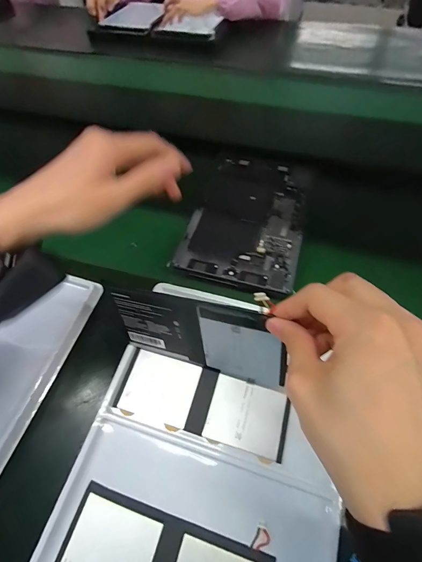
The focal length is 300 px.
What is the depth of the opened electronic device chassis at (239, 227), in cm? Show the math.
Edge pixels: (252, 158), (230, 285)
True size: about 19.8 cm
Apparent size = sqrt((252 - 230)^2 + (285 - 158)^2) = 129 px
Depth = focal length * true size / apparent size = 300 * 19.8 / 129 = 46.0 cm
